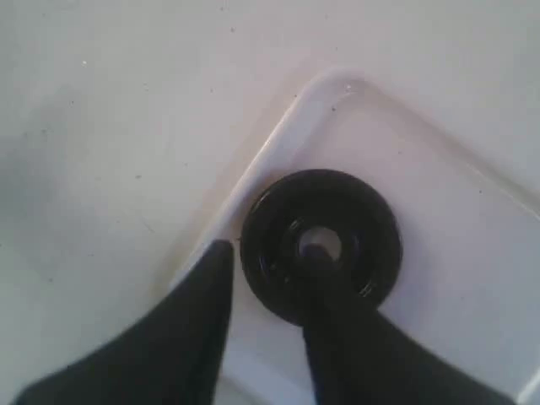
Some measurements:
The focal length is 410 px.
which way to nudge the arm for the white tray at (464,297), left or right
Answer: right
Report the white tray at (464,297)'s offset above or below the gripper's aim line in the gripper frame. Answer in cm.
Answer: 7.2 down
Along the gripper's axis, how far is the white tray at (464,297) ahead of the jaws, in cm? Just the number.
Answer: 9.9
